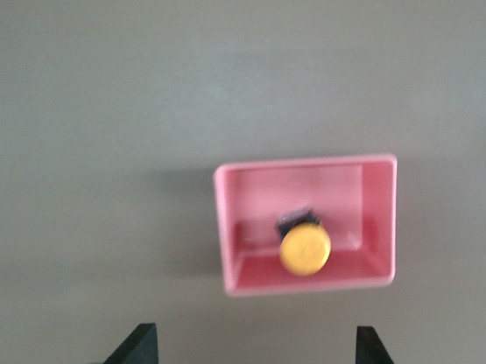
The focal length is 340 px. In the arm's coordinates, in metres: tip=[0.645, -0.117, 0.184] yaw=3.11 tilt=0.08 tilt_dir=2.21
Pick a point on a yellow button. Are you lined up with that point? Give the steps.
Yellow button: pixel (305, 249)
Where the gripper would land: (260, 237)
Gap right in the picture ≈ 0.036 m
Gap up in the picture ≈ 0.010 m (as if seen from straight overhead; perspective puts the point's pixel below the landing spot)
Picture right, in the arm's axes = (cos(yaw), sin(yaw)) = (cos(3.11), sin(3.11)) = (-1.000, 0.032)
Picture up, in the arm's axes = (-sin(yaw), cos(yaw)) = (-0.032, -1.000)
Move = gap right × picture right + gap up × picture up = 0.036 × (-1.000, 0.032) + 0.010 × (-0.032, -1.000) = (-0.036, -0.009) m
Goal = tip + move = (0.645, -0.117) + (-0.036, -0.009) = (0.609, -0.126) m
Distance to move = √((-0.036)² + (-0.009)²) = 0.037 m
Lined up (within 0.02 m)? 0.037 ≥ 0.02, so no
